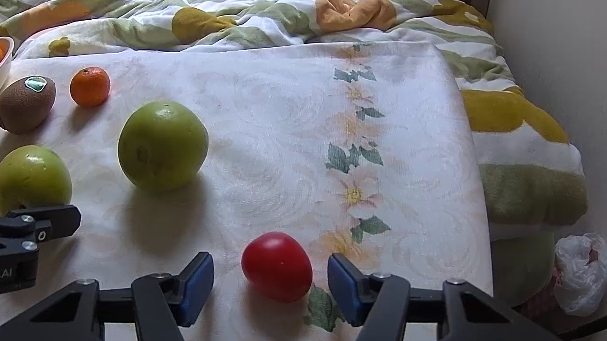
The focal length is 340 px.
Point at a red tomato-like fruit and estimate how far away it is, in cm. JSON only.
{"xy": [275, 262], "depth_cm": 14.8}
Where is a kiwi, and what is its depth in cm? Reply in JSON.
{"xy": [25, 103], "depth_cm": 21.9}
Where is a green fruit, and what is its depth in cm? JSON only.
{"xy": [163, 140], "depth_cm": 16.9}
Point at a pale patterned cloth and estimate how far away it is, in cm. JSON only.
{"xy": [344, 148], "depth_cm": 21.7}
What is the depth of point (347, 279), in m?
0.104
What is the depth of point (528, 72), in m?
0.709
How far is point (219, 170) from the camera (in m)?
0.208
